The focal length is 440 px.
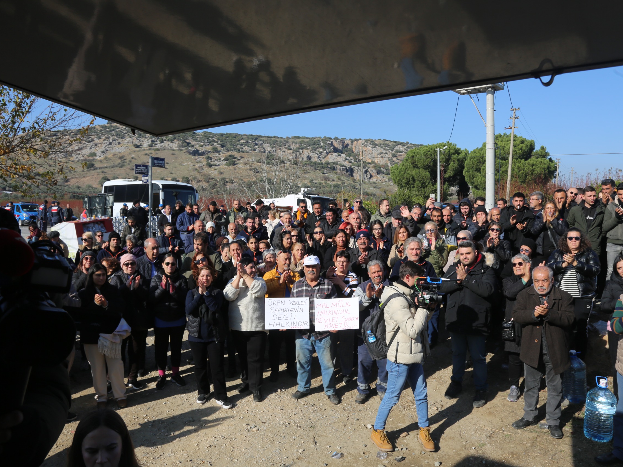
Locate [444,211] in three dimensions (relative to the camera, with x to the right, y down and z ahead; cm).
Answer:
(289, -48, 952)

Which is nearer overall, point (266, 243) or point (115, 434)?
point (115, 434)

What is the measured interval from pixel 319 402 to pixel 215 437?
1.59 meters

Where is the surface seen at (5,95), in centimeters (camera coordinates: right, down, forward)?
(-647, -292, 922)

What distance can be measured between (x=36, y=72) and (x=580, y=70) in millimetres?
2341

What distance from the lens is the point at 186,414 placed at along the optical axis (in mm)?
5905

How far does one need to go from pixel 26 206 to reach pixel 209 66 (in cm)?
3728

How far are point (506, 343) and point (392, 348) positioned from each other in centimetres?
200

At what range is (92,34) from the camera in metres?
1.73

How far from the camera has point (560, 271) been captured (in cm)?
615

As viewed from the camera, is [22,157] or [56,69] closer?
[56,69]

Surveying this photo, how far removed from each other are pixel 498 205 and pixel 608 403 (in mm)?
6528

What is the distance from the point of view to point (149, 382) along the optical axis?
6.82 meters

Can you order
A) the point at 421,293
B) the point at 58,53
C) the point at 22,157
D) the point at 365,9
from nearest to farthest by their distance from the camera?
1. the point at 365,9
2. the point at 58,53
3. the point at 421,293
4. the point at 22,157

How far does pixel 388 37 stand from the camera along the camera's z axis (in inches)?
63.1

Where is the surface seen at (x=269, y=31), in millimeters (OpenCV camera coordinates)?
(-159, -768, 1671)

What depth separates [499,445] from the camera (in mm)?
5076

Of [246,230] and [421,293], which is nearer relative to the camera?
[421,293]

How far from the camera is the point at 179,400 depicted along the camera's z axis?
6.30 meters

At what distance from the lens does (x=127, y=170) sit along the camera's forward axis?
73.3m

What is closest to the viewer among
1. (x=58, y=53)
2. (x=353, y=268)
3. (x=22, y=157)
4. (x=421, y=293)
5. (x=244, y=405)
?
(x=58, y=53)

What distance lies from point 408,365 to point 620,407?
2168 mm

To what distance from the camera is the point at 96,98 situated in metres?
2.41
